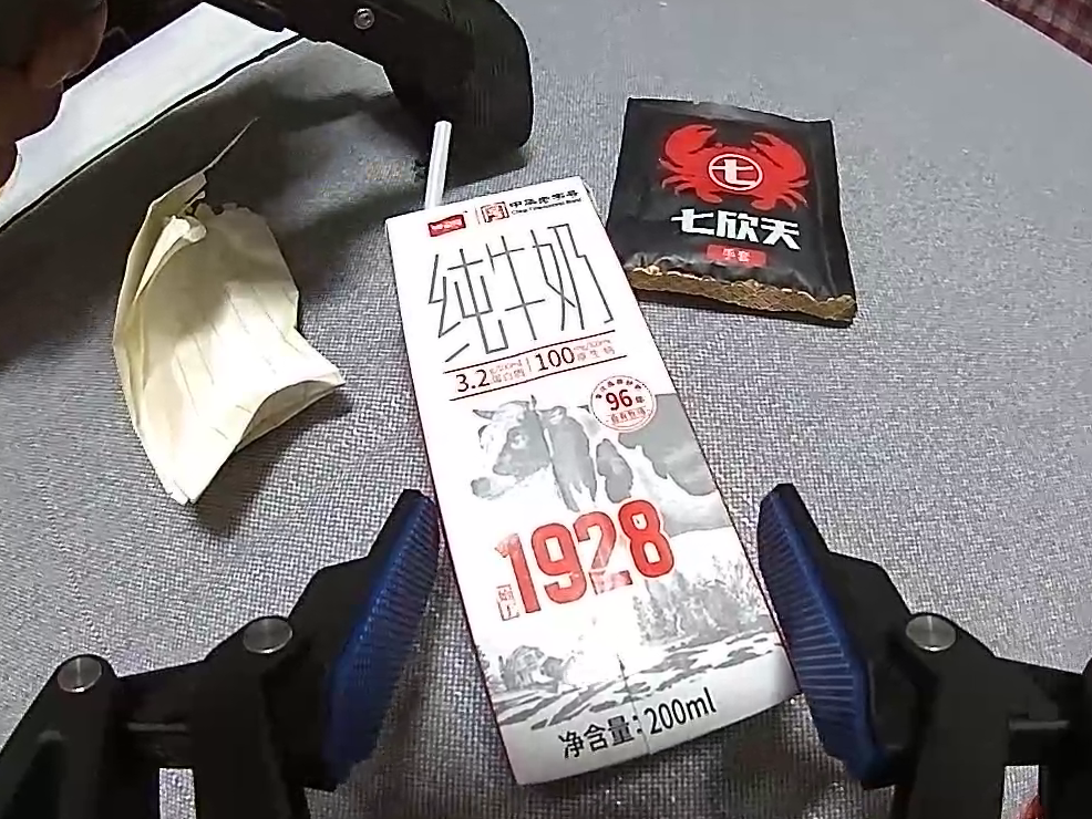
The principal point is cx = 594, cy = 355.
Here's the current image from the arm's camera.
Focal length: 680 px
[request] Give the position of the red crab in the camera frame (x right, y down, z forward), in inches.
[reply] 1.6, -1.6, 7.8
